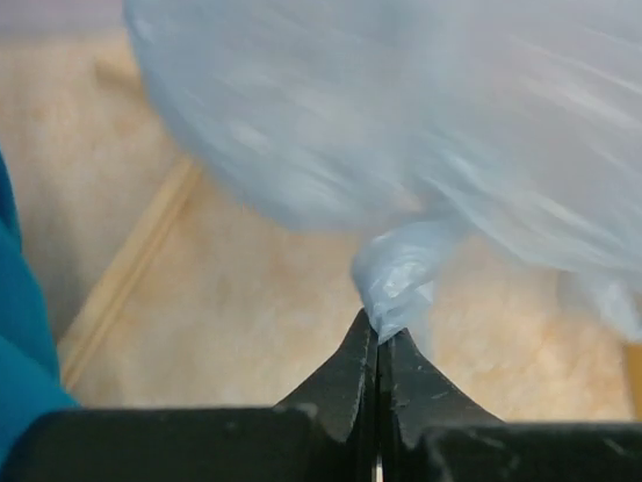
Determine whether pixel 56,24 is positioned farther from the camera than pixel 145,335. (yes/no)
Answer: Yes.
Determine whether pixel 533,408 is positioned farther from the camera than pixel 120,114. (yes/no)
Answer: No.
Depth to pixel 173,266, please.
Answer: 462 millimetres.
